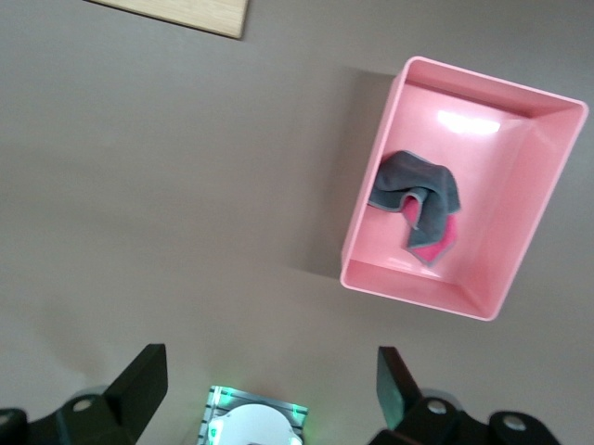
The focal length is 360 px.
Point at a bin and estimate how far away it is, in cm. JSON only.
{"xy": [418, 295], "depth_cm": 54.7}
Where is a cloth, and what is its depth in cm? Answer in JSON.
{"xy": [418, 204], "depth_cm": 51.8}
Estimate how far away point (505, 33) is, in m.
0.513
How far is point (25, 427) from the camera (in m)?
0.101
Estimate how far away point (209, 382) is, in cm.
68.8
